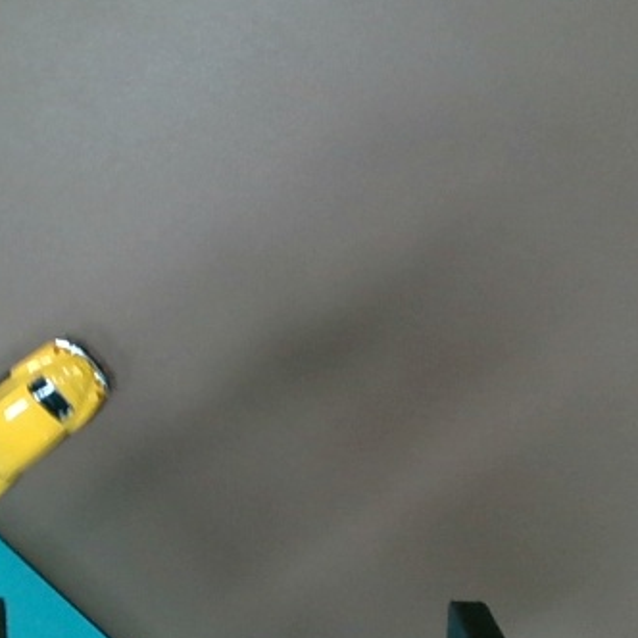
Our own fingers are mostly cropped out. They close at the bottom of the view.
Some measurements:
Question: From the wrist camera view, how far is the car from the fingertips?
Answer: 10.0 inches

